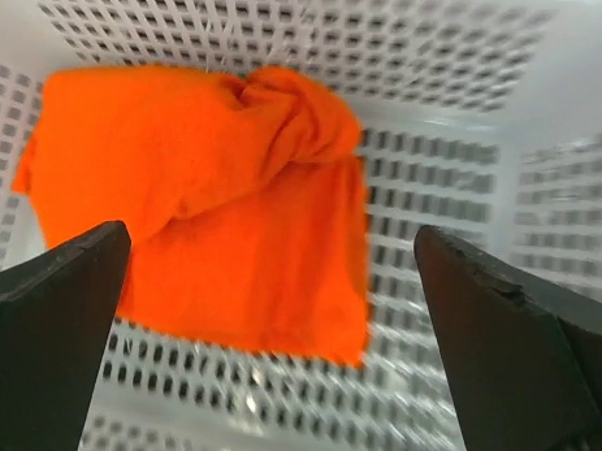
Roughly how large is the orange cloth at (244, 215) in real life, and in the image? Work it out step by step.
Physical size ~ 17.3 cm
Opposite edges: (38, 215), (364, 215)
Size in pixels = 364 - 38 = 326 px
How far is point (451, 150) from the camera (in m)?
0.278
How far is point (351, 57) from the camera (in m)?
0.256
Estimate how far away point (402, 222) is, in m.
0.277
